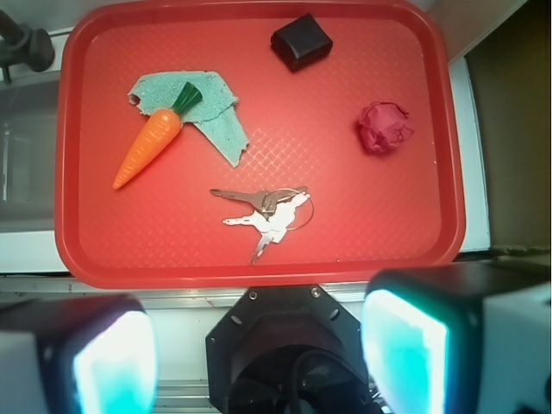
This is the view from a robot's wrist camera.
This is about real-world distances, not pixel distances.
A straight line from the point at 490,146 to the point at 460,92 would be 70 mm long.
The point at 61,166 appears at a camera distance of 270 mm.
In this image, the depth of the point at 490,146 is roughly 298 mm.
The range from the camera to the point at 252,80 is 298 mm.
